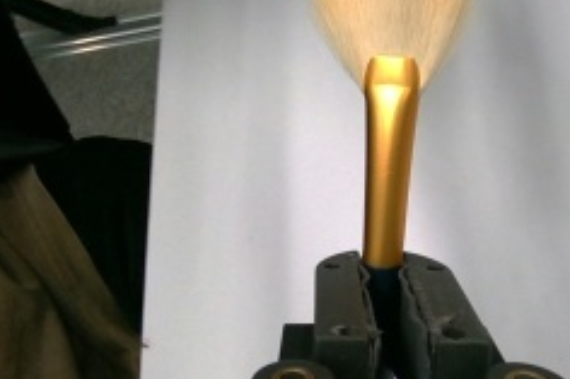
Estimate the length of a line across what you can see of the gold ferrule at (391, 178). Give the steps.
True span ≈ 3.7 cm
Opposite edges: (391, 56), (391, 266)
Span in pixels = 266 - 56 = 210 px
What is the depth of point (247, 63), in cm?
24.8
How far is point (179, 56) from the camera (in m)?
0.256
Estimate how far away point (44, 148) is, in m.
0.367
